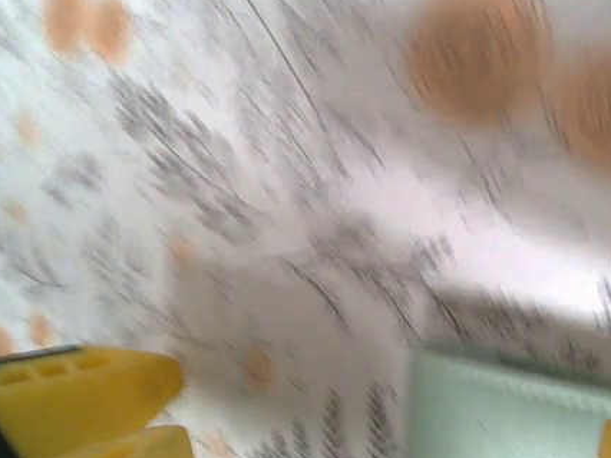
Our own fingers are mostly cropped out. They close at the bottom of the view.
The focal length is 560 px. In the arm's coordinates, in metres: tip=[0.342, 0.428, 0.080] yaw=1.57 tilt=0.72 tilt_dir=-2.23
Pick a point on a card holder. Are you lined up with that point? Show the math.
Card holder: pixel (505, 432)
Spot straight below the gripper: (505, 383)
Gap right in the picture ≈ 0.000 m
Gap up in the picture ≈ -0.012 m
Picture right, in the arm's axes = (cos(yaw), sin(yaw)) = (cos(1.57), sin(1.57)) = (0.001, 1.000)
Picture up, in the arm's axes = (-sin(yaw), cos(yaw)) = (-1.000, 0.001)
Move = gap right · picture right + gap up · picture up = 0.000 · (0.001, 1.000) + (-0.012) · (-1.000, 0.001) = (0.012, 0.000) m
Target = tip + move = (0.342, 0.428) + (0.012, 0.000) = (0.354, 0.428) m
Length of the move = √(0.012² + 0.000²) = 0.012 m
Lined up (within 0.02 m)? 0.012 < 0.02, so yes
